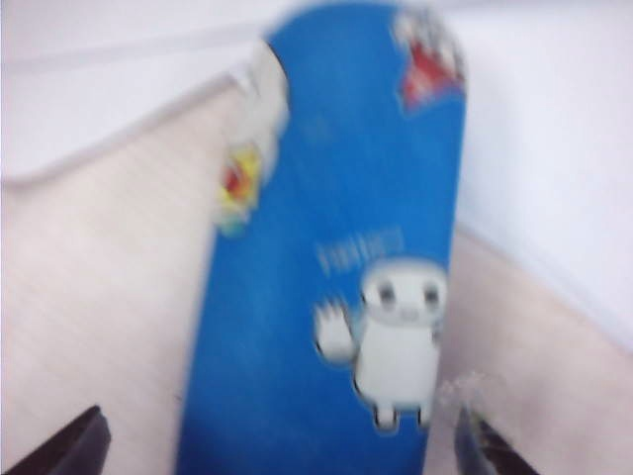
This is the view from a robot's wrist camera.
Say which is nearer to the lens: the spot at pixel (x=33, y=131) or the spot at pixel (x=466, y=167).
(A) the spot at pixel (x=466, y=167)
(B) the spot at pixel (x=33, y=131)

(A)

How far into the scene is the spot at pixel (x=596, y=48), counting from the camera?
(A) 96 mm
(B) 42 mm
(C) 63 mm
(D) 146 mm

(D)

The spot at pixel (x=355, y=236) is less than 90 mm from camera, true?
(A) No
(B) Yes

(A)

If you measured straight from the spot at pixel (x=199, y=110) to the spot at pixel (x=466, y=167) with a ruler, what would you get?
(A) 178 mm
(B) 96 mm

(B)

